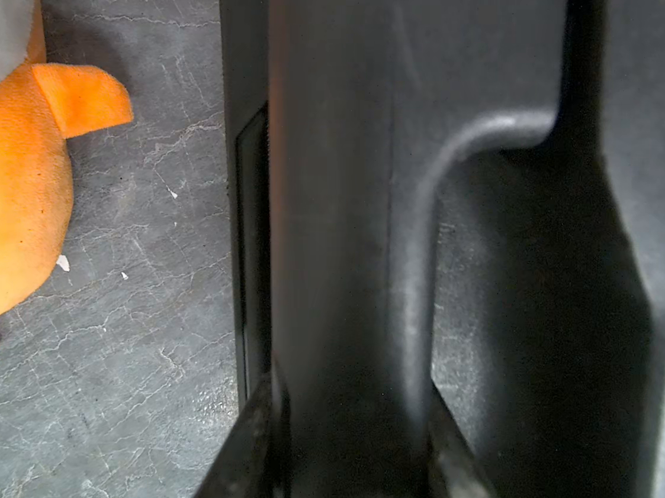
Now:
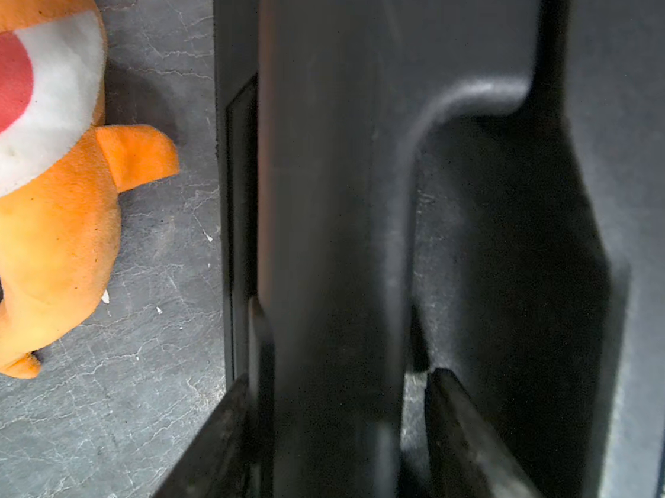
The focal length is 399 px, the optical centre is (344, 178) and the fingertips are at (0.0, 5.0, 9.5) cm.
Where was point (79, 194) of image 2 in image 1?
[14, 132]
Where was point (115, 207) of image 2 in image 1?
[61, 154]
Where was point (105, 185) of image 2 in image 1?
[46, 126]
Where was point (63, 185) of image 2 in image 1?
out of view
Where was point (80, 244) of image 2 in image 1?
[20, 190]
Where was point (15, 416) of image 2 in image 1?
out of view
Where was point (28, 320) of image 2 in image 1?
out of view
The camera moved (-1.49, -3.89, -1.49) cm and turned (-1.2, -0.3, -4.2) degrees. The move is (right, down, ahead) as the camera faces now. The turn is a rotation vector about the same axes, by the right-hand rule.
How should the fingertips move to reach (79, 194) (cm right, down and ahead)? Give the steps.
Same point in image 1: (14, 132)
Lens distortion: small
With the camera's turn undone = (14, 132) rotated by (1.2, 0.3, 4.2) degrees = (21, 100)
Disparity in y = 100 - 194 = -94 px
Pixels from centre = 100 - 178 = -78 px
Depth = (focal length · move down - pixels from centre · move ahead) / disparity = (399 · (-3.89) - (-78) · (-1.49)) / (-94) = (-1552.11 - 116.22) / (-94) = -1668.33 / (-94) = 17.7 cm
Right of the camera = (x - centre x) · depth / focal length = (79 - 344) · 17.7 / 399 = -11.8 cm
Down from the camera = (y - centre y) · depth / focal length = (194 - 178) · 17.7 / 399 = 0.7 cm
From the fingertips = (right, down, depth) - fingertips = (-11.8, 0.7, 17.7) - (0.0, 5.0, 9.5) = (-11.8, -4.3, 8.2) cm
Between the fingers? no
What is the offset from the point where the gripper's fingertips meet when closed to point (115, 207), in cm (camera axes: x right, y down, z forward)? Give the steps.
Same point in image 1: (61, 154)
Lens distortion: small
With the camera's turn undone = (61, 154) rotated by (1.2, 0.3, 4.2) degrees = (66, 125)
Disparity in y = 125 - 207 = -82 px
Pixels from centre = 125 - 178 = -53 px
Depth = (focal length · move down - pixels from centre · move ahead) / disparity = (399 · (-3.89) - (-53) · (-1.49)) / (-82) = (-1552.11 - 78.97) / (-82) = -1631.08 / (-82) = 19.9 cm
Right of the camera = (x - centre x) · depth / focal length = (115 - 344) · 19.9 / 399 = -11.4 cm
Down from the camera = (y - centre y) · depth / focal length = (207 - 178) · 19.9 / 399 = 1.4 cm
From the fingertips = (right, down, depth) - fingertips = (-11.4, 1.4, 19.9) - (0.0, 5.0, 9.5) = (-11.4, -3.6, 10.4) cm
Between the fingers? no
